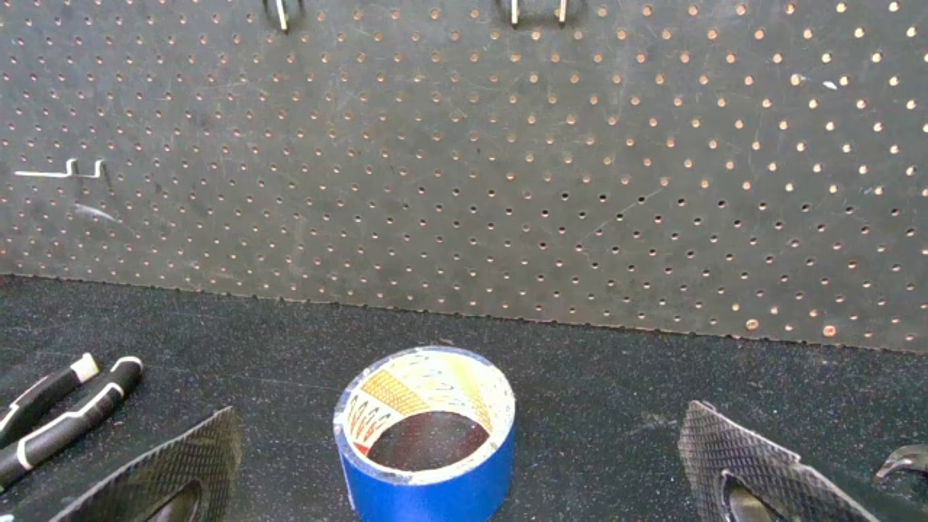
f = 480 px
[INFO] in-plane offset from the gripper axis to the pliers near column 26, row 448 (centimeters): 25.5 to the left, 15.0 down
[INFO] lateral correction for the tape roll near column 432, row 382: left
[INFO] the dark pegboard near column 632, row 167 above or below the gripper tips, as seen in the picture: above
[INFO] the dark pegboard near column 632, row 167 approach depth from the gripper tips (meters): 0.236
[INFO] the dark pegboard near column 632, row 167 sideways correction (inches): 4.3 to the right
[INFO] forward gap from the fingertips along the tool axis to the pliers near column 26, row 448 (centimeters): 11.3
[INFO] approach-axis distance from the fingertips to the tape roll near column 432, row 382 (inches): 5.4
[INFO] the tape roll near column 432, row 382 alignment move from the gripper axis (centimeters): 1.9 to the left, 11.5 down
